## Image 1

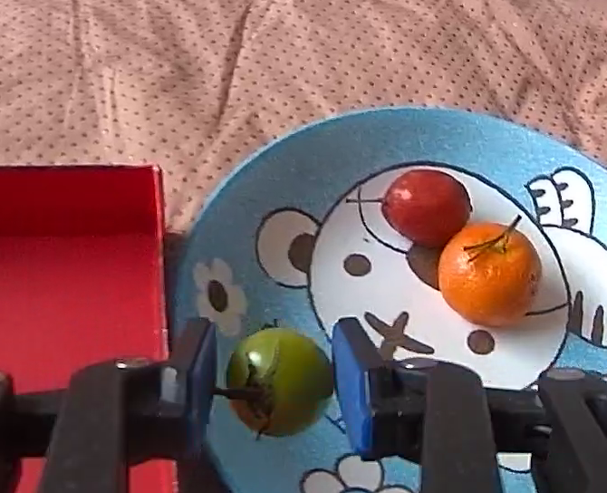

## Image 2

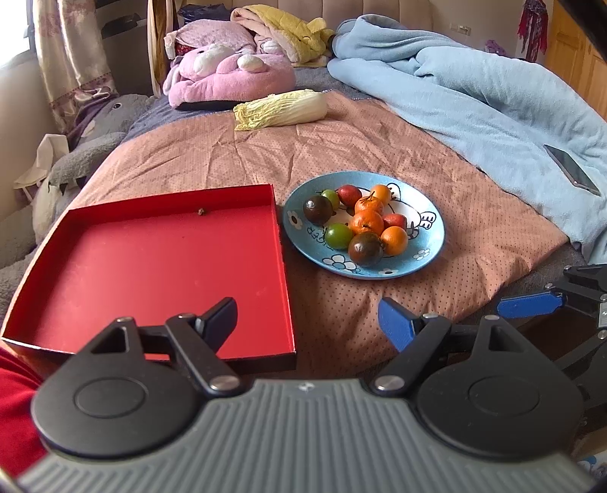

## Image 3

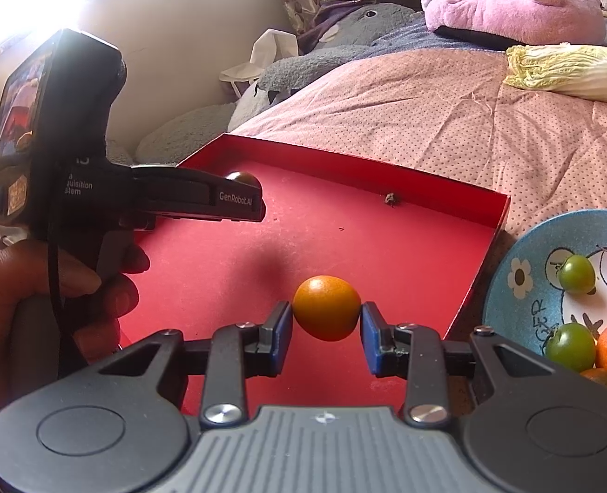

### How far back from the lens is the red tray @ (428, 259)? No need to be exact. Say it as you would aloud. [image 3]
Two hundred thirty-seven millimetres

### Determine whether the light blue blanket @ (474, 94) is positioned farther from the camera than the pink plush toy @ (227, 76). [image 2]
No

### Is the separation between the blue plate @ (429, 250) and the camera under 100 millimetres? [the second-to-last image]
No

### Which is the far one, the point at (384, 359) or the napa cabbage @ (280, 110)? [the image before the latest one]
The napa cabbage @ (280, 110)

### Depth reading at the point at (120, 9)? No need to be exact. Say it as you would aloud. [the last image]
Nine hundred seven millimetres

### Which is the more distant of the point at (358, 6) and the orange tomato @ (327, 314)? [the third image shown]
The point at (358, 6)

